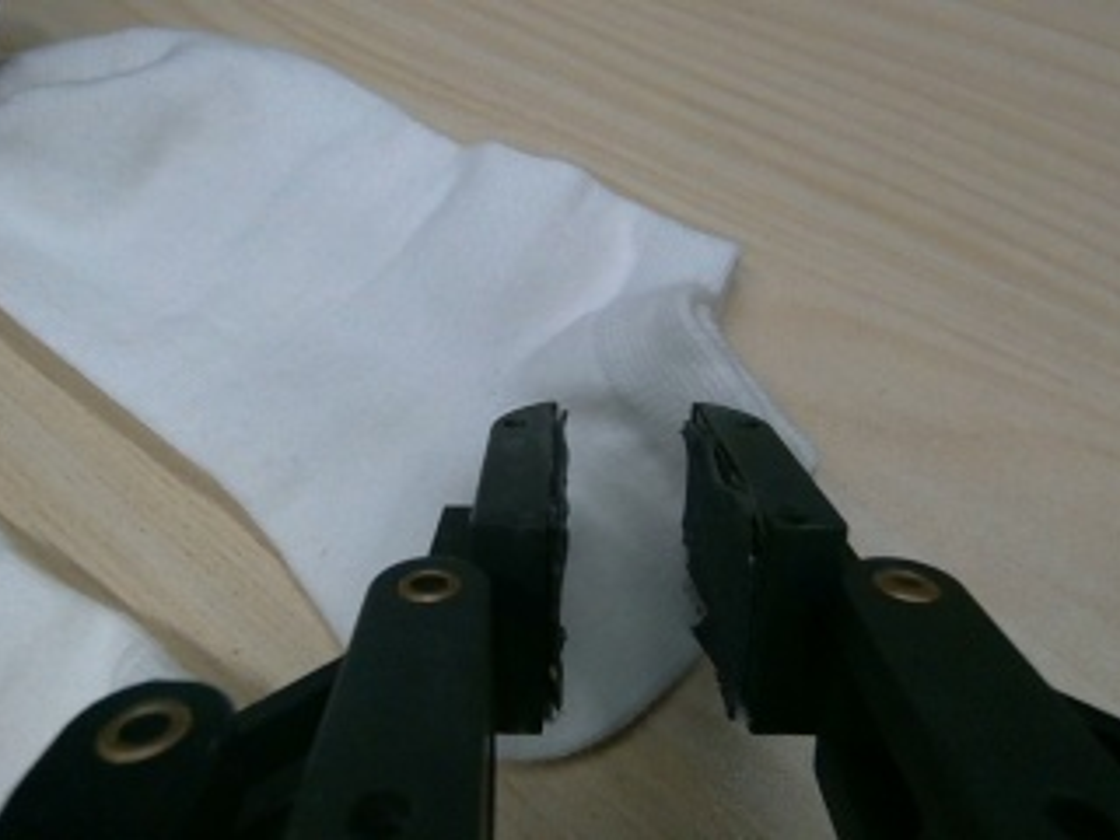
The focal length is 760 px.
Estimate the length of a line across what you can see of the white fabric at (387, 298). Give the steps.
Physical span ≈ 8.2 cm
Edge pixels: (216, 475), (525, 156)
Apparent span = √((525 − 216)² + (475 − 156)²) = 444 px
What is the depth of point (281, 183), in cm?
14.9
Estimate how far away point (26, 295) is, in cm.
13.9
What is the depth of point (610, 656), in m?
0.090
